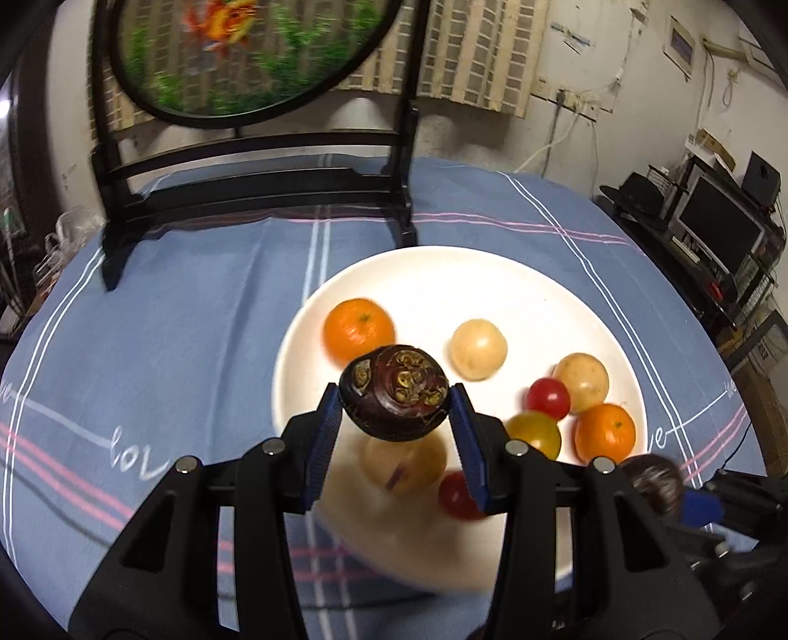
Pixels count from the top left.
- Which way, rightward or leftward in the camera's view, must the dark brown round fruit at (394,387) be slid to knock into the greenish tomato at (534,433)?
- Rightward.
- Is it untrue that the dark brown round fruit at (394,387) is not right of the red cherry tomato at (547,398)?
- No.
- If something struck the greenish tomato at (534,433) on its right as seen in the photo, would the greenish tomato at (534,433) move toward the edge or the middle of the frame?
- The middle.
- Would turning the camera left swing it toward or away from the red cherry tomato at (547,398)?
- Away from.
